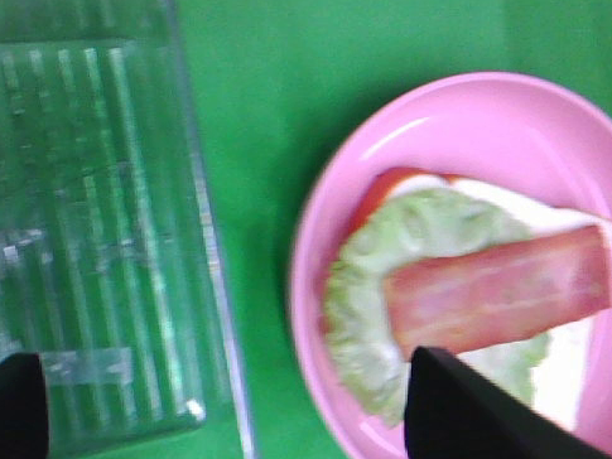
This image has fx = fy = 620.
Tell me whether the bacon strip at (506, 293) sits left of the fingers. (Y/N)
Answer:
N.
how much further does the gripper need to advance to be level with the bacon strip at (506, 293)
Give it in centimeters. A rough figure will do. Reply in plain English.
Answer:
Along the gripper's pointing direction, the bacon strip at (506, 293) lies ahead of the fingertips by 15 cm.
